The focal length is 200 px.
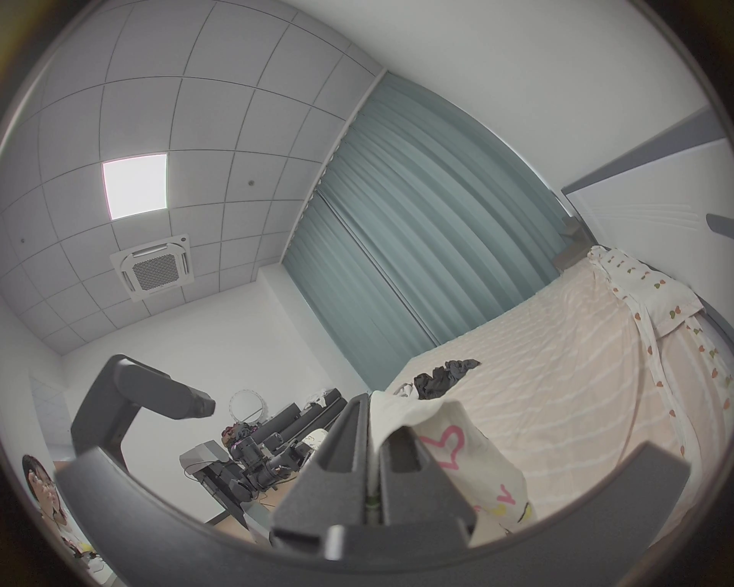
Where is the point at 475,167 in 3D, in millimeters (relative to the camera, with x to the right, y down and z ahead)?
(923, -1060, 1364)

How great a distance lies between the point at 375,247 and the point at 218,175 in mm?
1834

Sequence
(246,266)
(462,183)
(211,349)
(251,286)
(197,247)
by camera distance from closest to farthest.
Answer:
(462,183), (197,247), (211,349), (246,266), (251,286)

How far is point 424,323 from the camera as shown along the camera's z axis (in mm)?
2107

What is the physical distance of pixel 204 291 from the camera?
2.664 metres

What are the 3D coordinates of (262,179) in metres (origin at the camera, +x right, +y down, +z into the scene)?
(-1.169, -1.283, 1.867)

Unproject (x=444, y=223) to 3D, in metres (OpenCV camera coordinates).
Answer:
(0.713, -0.642, 1.681)

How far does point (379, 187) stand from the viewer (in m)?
1.946

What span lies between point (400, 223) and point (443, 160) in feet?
2.405

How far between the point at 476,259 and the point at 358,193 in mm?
1470

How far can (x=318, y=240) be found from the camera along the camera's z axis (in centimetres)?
276.4

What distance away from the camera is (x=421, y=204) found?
1.750 metres

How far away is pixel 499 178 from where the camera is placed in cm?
128.4

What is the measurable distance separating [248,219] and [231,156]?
36.23 inches

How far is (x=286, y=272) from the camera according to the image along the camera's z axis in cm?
350.6

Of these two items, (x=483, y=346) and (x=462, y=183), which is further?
(x=462, y=183)

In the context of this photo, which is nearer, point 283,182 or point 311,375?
point 283,182

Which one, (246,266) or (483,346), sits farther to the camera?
(246,266)

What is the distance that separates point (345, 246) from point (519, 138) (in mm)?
2094

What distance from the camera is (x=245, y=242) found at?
2.512 meters

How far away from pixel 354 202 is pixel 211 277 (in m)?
2.402

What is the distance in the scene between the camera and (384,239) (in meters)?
2.103

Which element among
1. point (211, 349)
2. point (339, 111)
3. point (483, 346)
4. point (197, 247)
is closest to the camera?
point (483, 346)
